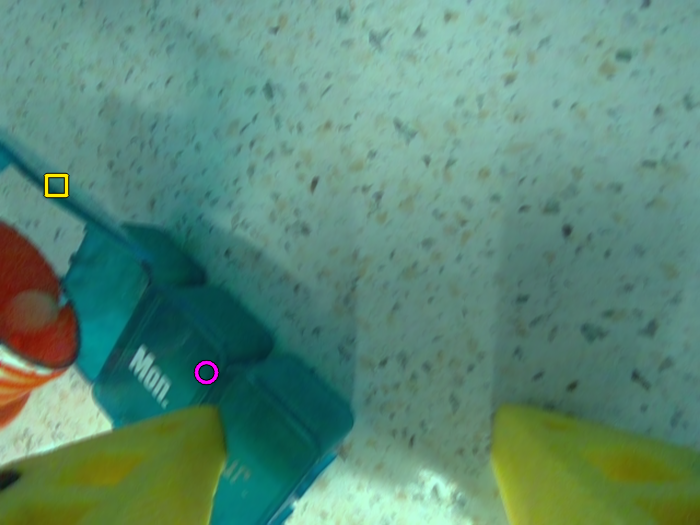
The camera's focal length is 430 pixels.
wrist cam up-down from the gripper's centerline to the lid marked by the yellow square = up by 0.05 m
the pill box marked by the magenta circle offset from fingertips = left by 0.03 m, then up by 0.01 m, then forward by 0.01 m
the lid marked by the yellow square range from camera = 0.09 m
